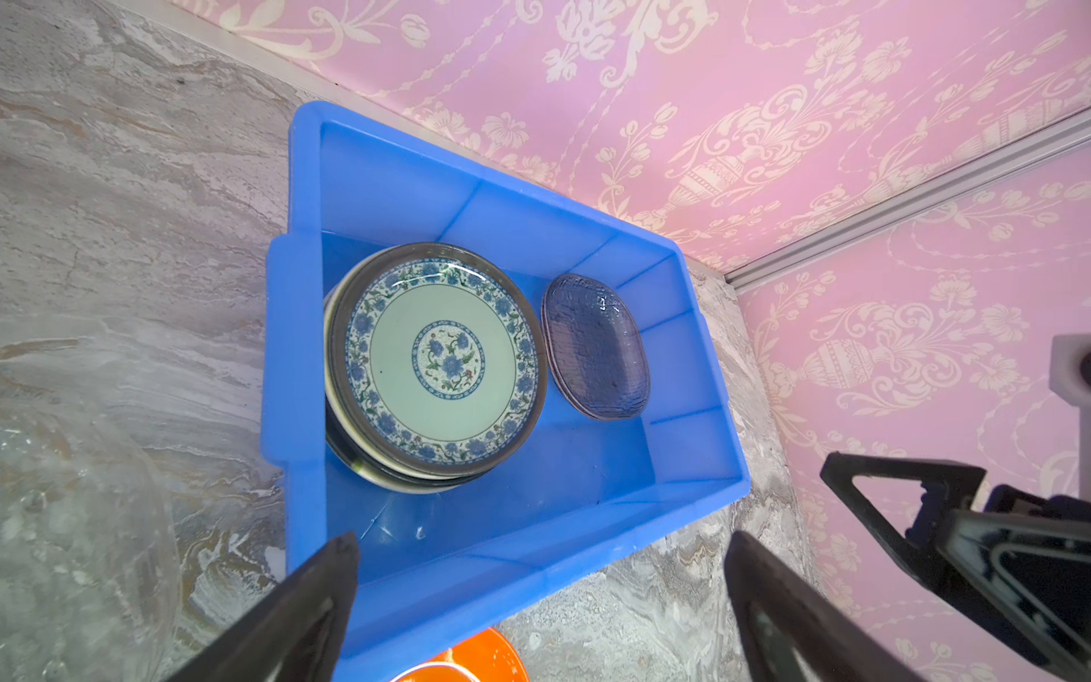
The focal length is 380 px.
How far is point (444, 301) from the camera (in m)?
0.280
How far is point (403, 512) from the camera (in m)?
0.245
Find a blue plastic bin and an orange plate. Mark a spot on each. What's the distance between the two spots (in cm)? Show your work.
Blue plastic bin: pixel (380, 188), depth ≈ 24.2 cm
Orange plate: pixel (483, 659), depth ≈ 24.0 cm
Difference across the image ≈ 28.5 cm
Depth difference = 24.2 - 24.0 = 0.2 cm
Total distance = √(difference across the image² + depth difference²) = √(28.5² + 0.2²) = 28.5 cm
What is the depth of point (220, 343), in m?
0.217
